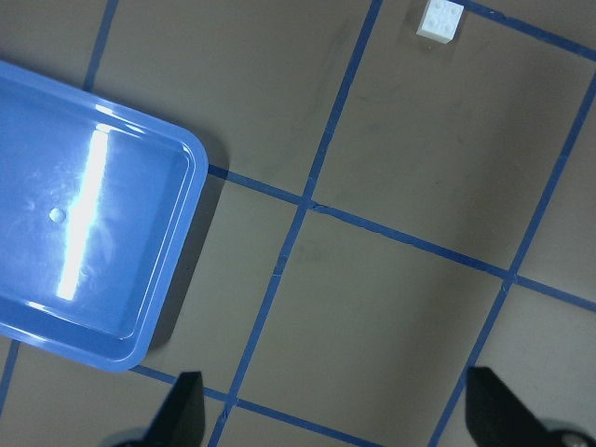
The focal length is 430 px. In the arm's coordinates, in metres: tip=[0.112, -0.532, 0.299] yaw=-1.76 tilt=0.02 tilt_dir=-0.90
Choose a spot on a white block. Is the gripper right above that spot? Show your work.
White block: at (441, 16)
Spot straight below the gripper: (309, 249)
Error right in the picture ≈ 0.130 m
Error up in the picture ≈ 0.224 m
Picture right, in the arm's axes = (cos(yaw), sin(yaw)) = (cos(-1.76), sin(-1.76)) = (-0.188, -0.982)
Picture up, in the arm's axes = (-sin(yaw), cos(yaw)) = (0.982, -0.188)
Move = error right × picture right + error up × picture up = 0.130 × (-0.188, -0.982) + 0.224 × (0.982, -0.188) = (0.196, -0.170) m
New position = tip + move = (0.112, -0.532) + (0.196, -0.170) = (0.308, -0.702) m
Distance to move = √(0.196² + (-0.170)²) = 0.259 m
Lined up (within 0.02 m)? 0.259 ≥ 0.02, so no
